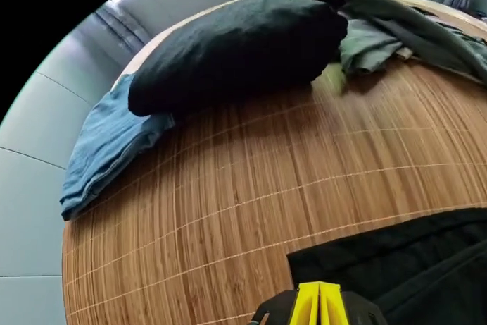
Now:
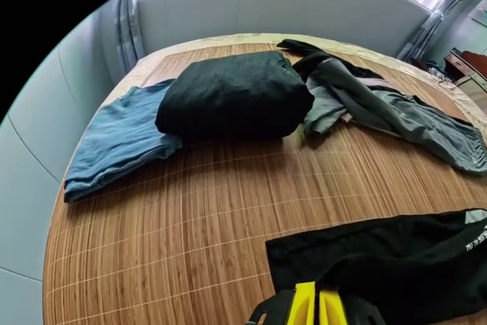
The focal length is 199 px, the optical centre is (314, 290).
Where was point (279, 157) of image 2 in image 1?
[307, 110]
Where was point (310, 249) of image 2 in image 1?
[362, 264]
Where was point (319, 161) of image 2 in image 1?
[372, 111]
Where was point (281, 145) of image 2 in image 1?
[310, 93]
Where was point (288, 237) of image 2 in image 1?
[326, 245]
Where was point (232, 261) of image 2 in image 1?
[241, 285]
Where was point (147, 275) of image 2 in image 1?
[147, 300]
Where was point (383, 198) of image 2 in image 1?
[478, 171]
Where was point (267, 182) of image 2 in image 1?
[290, 152]
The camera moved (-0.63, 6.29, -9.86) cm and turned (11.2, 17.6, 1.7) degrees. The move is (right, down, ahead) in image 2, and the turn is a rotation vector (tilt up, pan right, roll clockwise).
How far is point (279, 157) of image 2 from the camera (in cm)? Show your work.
In image 1: (307, 110)
Lens distortion: too large to triangulate
Depth by eye ~ 27.0 cm
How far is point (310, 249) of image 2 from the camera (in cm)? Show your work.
In image 1: (362, 264)
Lens distortion: small
Corrected for the turn = (362, 264) rotated by (-11.2, -17.6, -1.7) degrees = (299, 303)
Shift in y = 303 - 249 = 54 px
Pixels from centre = 303 - 290 = 13 px
Depth = (focal length * move down - pixels from centre * move ahead) / shift = (199 * 6.29 - 13 * (-9.86)) / 54 = (1251.71 - (-128.18)) / 54 = 1379.89 / 54 = 25.6 cm
